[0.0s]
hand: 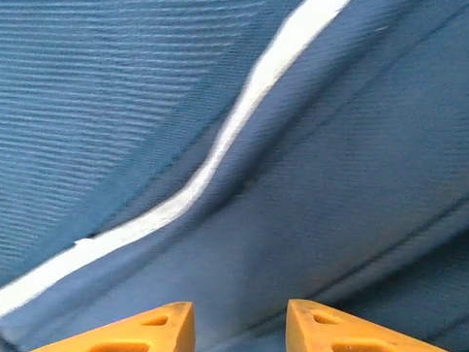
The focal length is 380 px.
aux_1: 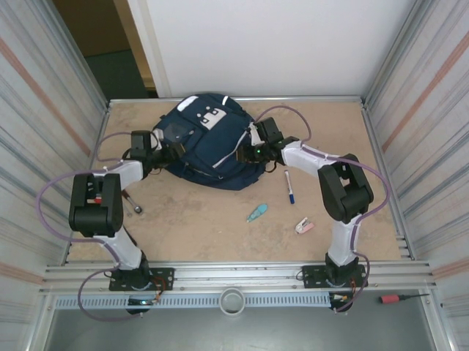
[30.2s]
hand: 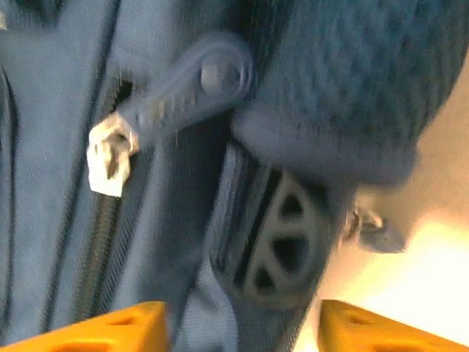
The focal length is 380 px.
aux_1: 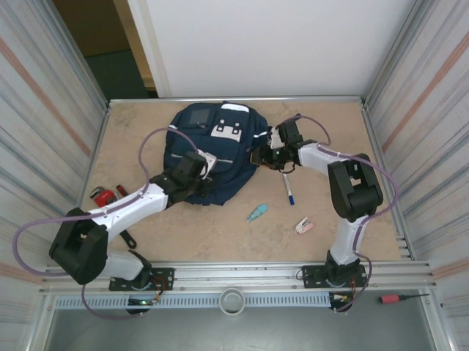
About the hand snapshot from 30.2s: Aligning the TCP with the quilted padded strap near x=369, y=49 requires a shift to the right.
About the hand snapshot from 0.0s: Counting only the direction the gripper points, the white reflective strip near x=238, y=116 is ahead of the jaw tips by 24 mm.
